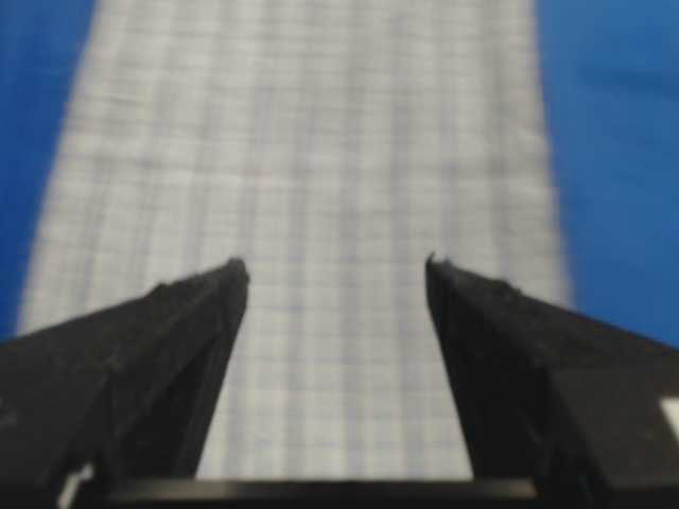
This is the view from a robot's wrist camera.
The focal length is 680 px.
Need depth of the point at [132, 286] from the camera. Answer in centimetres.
31.7
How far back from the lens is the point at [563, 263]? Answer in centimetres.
32.2
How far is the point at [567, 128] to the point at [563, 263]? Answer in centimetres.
7.4
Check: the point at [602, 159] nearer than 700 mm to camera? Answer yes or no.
yes
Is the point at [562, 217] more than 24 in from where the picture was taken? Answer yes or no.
no
